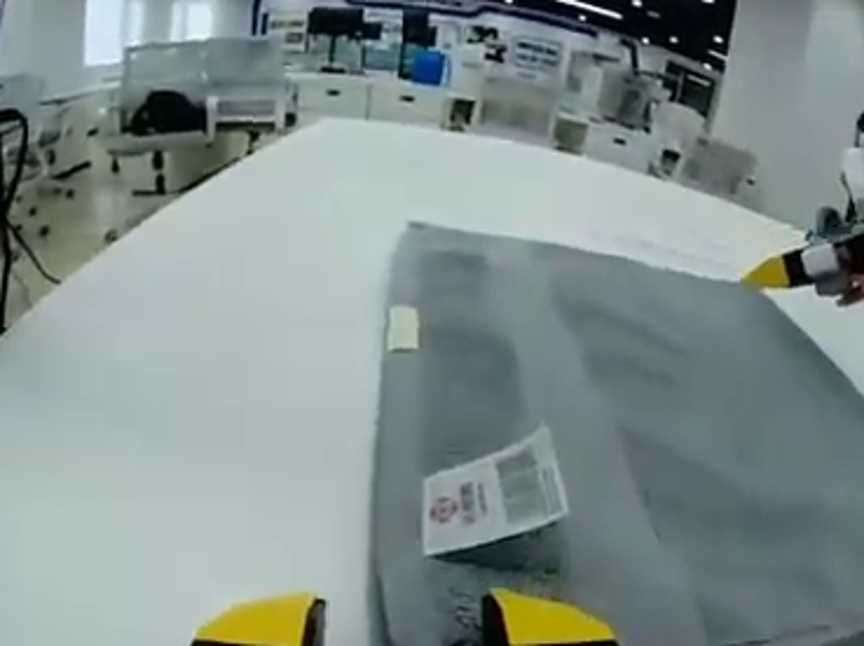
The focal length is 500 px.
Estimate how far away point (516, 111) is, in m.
2.427
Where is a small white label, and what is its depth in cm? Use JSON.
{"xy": [490, 499], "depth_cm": 15.8}
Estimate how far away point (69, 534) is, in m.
0.131
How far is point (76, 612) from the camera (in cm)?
11.1
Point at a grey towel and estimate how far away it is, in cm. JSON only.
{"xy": [755, 523], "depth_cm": 17.8}
